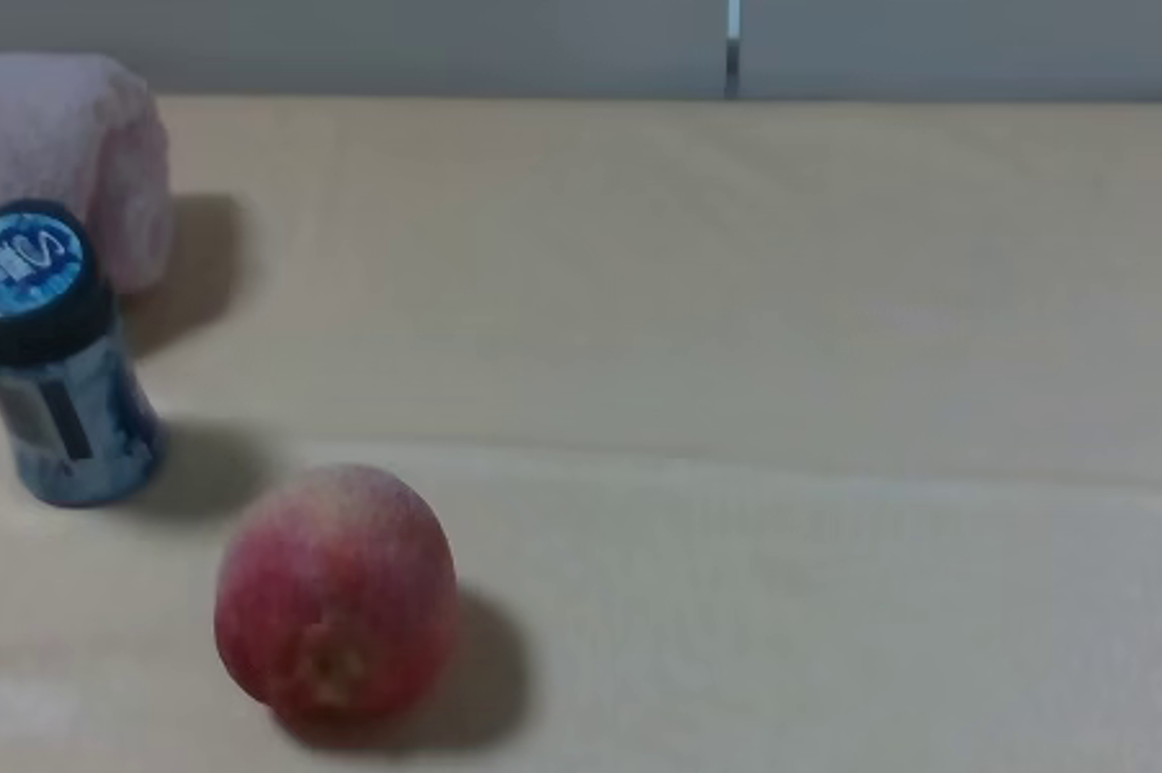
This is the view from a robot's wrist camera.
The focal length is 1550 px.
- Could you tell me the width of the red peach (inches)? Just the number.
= 2.6
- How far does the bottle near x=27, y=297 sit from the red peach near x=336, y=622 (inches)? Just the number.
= 5.6
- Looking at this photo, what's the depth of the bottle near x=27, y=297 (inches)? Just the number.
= 18.1
